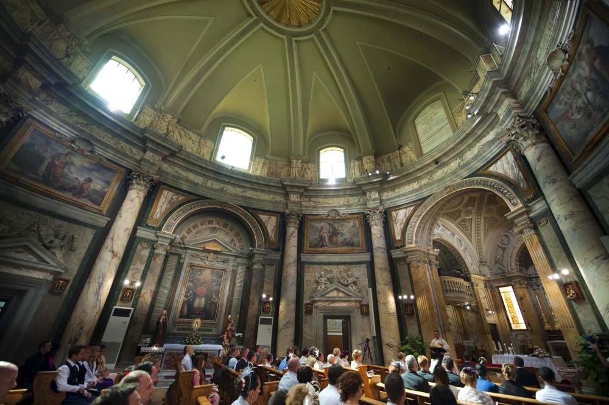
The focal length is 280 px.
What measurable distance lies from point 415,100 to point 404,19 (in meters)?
4.03

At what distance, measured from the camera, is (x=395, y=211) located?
13680 mm

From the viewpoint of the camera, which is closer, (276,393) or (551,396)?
(276,393)

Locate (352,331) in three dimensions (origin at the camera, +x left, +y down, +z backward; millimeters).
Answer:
(-2075, 5604, -12055)

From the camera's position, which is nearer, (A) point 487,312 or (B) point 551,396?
(B) point 551,396

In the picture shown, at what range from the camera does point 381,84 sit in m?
15.4

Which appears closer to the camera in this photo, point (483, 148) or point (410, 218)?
point (483, 148)

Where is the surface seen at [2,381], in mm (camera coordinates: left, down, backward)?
(2633, 1559, -2418)

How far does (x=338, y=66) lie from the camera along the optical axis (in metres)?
15.2

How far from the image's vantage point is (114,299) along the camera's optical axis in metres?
9.71

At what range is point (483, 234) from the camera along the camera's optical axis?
17.0 metres

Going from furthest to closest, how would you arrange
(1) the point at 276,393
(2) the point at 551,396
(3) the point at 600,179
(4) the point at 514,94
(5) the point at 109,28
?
(5) the point at 109,28 > (4) the point at 514,94 > (3) the point at 600,179 > (2) the point at 551,396 > (1) the point at 276,393

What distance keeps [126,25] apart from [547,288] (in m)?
18.2

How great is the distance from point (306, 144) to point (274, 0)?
733cm

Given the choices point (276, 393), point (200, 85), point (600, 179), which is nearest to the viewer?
point (276, 393)

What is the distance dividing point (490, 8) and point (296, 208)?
11.4 meters

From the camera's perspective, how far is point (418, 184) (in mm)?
13367

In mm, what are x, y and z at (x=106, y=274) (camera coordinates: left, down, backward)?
(6671, 2426, -9375)

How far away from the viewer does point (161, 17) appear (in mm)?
12594

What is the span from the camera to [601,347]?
6.07m

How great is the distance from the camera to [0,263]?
25.6 ft

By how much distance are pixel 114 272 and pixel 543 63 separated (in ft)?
48.8

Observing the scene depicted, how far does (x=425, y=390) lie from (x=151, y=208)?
11.3m
